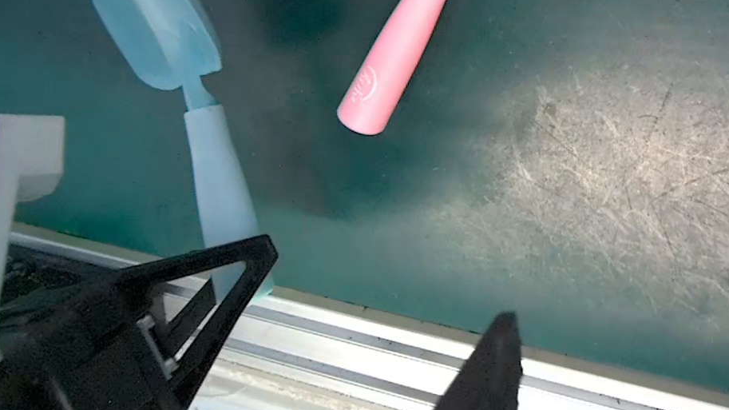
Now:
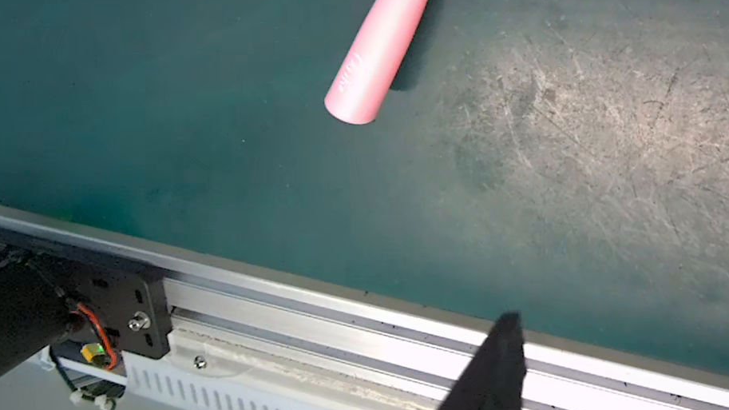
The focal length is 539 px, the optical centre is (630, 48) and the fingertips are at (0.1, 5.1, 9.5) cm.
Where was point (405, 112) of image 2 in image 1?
[412, 125]
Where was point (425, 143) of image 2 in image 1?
[430, 156]
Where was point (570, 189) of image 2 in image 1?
[568, 202]
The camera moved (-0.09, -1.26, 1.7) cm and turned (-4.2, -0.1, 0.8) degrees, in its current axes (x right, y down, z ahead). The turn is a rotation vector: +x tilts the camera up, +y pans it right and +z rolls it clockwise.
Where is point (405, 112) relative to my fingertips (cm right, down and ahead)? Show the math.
In image 1: (412, 125)
Lens distortion: small
With the camera's turn undone = (412, 125) rotated by (4.2, 0.1, -0.8) degrees = (416, 88)
Shift in y = 88 - 112 = -24 px
Pixels from centre = 88 - 48 = 40 px
Depth = (focal length * move down - pixels from centre * move ahead) / shift = (539 * (-1.26) - 40 * 1.7) / (-24) = (-679.14 - 68) / (-24) = -747.14 / (-24) = 31.1 cm
Right of the camera ~ -13.0 cm
Down from the camera ~ 3.4 cm
From the fingertips = (right, down, depth) - fingertips = (-13.0, 3.4, 31.1) - (0.1, 5.1, 9.5) = (-13.1, -1.7, 21.6) cm
Between the fingers? no
